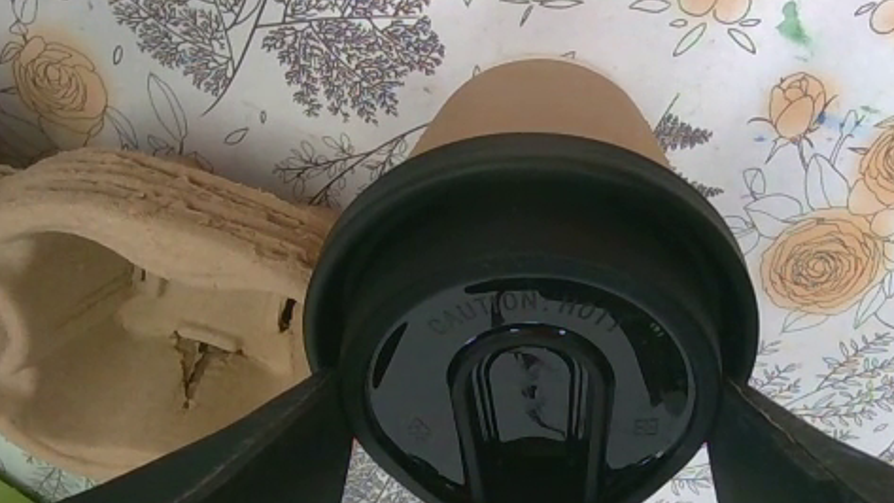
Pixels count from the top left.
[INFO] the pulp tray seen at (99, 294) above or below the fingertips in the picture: above
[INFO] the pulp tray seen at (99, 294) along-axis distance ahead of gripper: 5.4 centimetres
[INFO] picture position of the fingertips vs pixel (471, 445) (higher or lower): higher
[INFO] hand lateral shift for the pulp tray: left by 12.5 centimetres
